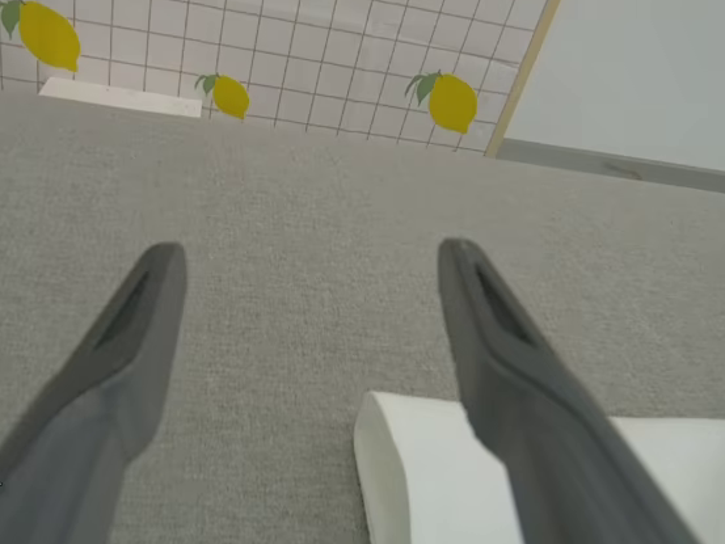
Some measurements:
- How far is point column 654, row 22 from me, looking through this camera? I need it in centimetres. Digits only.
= 113.4
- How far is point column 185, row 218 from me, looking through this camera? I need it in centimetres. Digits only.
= 31.3
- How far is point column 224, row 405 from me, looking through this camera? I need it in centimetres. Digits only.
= 23.4
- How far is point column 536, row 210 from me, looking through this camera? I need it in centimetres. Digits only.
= 41.8
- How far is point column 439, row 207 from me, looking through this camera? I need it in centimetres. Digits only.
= 38.7
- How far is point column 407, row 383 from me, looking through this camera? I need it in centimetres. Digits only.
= 26.5
